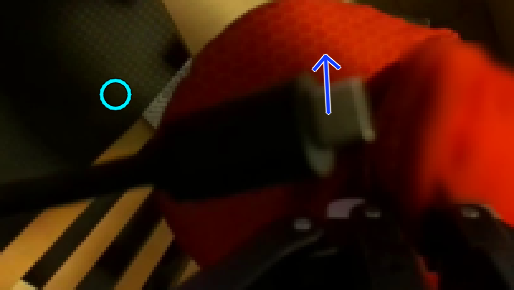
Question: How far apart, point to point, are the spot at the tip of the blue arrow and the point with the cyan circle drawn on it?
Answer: approx 1.32 m

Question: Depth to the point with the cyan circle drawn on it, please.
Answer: Somewhere near 1.41 m.

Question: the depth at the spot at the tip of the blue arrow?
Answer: About 0.16 m.

